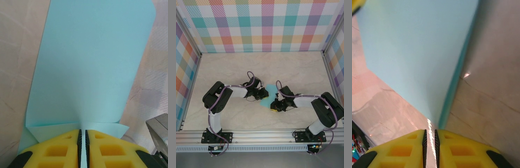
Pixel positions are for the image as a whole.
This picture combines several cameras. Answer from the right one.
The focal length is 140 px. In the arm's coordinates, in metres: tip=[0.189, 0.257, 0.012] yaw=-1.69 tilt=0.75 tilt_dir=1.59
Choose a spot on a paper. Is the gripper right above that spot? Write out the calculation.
Paper: at (416, 52)
Going straight down, the gripper lands at: (435, 132)
Offset right in the picture ≈ -0.013 m
Offset up in the picture ≈ 0.055 m
Picture right, in the arm's axes = (cos(yaw), sin(yaw)) = (cos(-1.69), sin(-1.69)) = (-0.119, -0.993)
Picture up, in the arm's axes = (-sin(yaw), cos(yaw)) = (0.993, -0.119)
Move = offset right * picture right + offset up * picture up = -0.013 * (-0.119, -0.993) + 0.055 * (0.993, -0.119) = (0.056, 0.006) m
New position = tip + move = (0.189, 0.257) + (0.056, 0.006) = (0.245, 0.263) m
Distance to move = sqrt(0.056^2 + 0.006^2) = 0.056 m
Lined up (within 0.02 m)? 0.056 >= 0.02, so no
